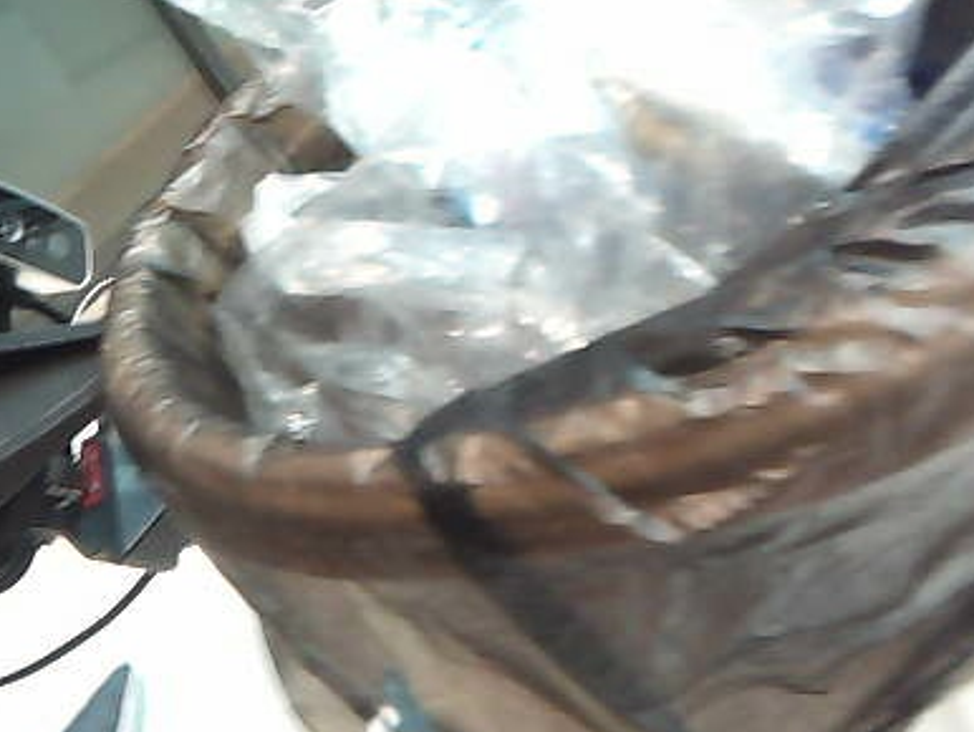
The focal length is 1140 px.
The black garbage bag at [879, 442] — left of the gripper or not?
No
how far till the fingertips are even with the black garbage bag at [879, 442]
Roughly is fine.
About 0.04 meters
